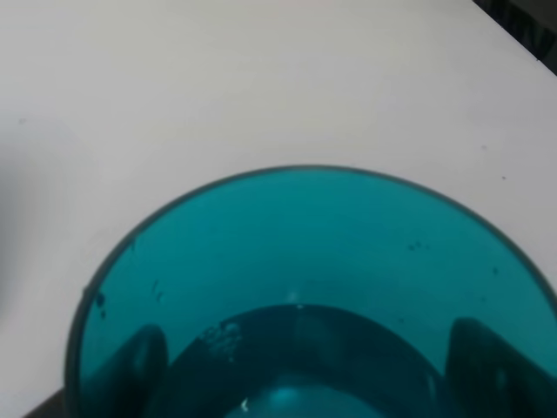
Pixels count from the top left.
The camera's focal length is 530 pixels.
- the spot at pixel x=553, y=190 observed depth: 0.25 m
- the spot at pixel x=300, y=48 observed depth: 0.35 m
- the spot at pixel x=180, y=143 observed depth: 0.27 m
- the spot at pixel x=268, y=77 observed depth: 0.32 m
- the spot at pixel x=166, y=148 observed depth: 0.26 m
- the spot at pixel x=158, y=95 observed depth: 0.30 m
